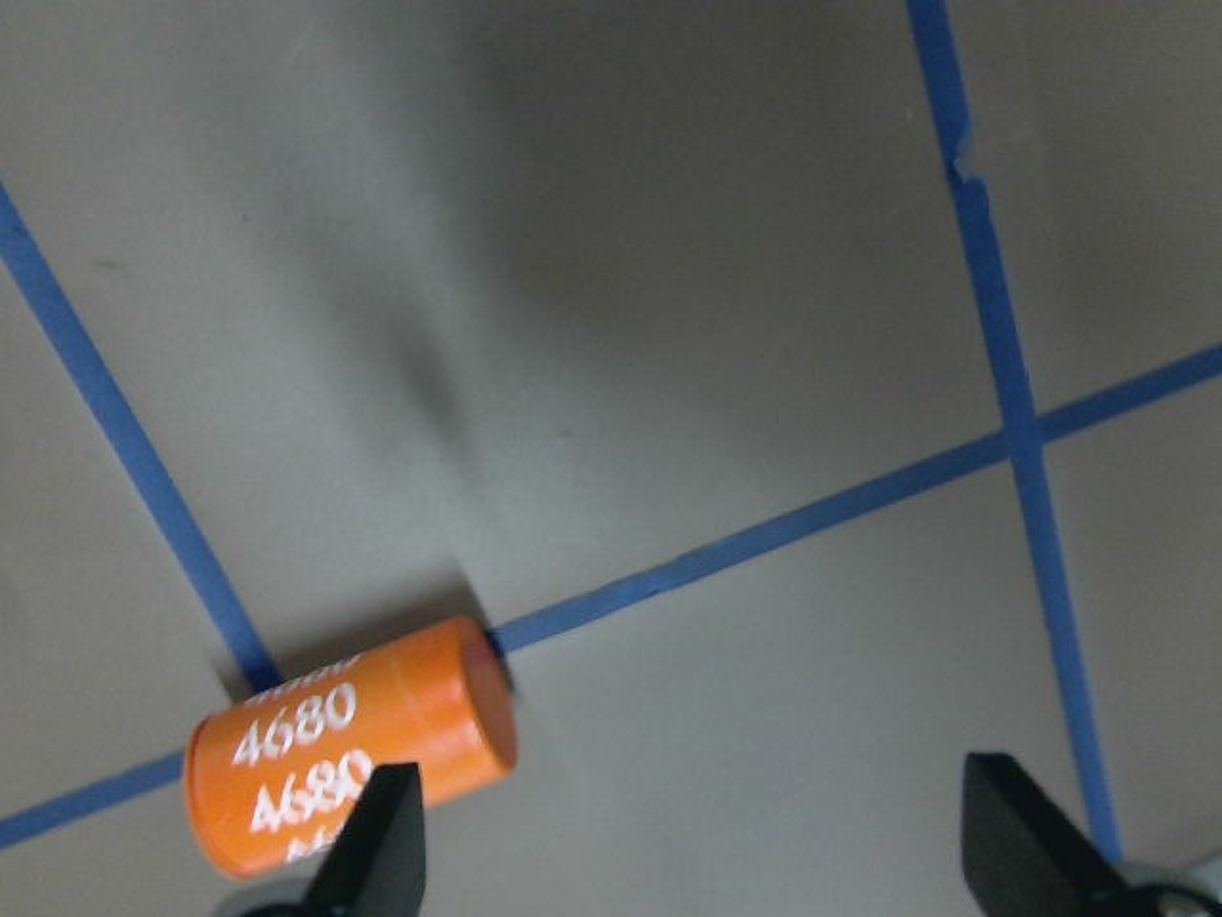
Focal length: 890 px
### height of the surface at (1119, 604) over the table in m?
0.000 meters

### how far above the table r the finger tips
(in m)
0.113 meters

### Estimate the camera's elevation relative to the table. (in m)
0.247 meters

